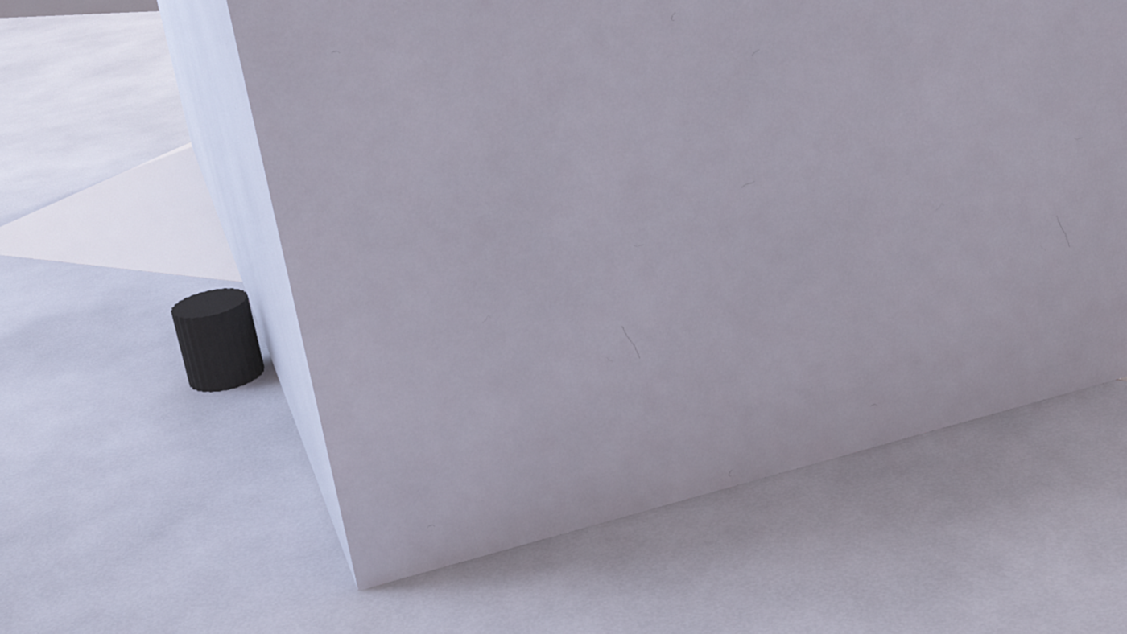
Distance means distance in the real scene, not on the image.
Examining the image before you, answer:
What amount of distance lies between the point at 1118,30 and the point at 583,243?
125 millimetres

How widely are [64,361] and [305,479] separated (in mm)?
132

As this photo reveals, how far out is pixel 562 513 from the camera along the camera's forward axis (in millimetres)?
366

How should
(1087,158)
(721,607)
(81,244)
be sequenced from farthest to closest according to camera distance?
1. (81,244)
2. (1087,158)
3. (721,607)

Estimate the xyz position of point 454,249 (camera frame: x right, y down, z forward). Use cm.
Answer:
(-2.2, -1.3, 33.9)

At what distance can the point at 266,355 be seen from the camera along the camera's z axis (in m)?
0.49

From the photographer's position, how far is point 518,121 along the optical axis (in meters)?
0.33

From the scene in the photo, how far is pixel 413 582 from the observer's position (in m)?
0.36

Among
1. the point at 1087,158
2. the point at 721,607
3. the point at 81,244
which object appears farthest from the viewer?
the point at 81,244

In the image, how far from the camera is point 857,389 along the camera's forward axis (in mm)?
377

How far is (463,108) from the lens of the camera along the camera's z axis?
33.0 cm

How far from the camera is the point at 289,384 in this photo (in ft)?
1.39

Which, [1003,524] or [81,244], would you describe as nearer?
[1003,524]

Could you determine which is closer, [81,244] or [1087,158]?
[1087,158]

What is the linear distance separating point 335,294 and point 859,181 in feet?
0.37

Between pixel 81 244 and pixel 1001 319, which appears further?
pixel 81 244

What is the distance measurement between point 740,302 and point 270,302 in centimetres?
12.1

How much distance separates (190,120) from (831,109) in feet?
1.20

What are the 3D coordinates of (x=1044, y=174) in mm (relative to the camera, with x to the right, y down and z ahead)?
(104, -31, 372)

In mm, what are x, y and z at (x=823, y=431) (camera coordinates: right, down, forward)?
(57, 25, 378)

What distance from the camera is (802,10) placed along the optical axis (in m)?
0.34

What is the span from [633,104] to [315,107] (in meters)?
0.06

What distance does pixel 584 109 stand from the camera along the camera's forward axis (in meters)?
0.34
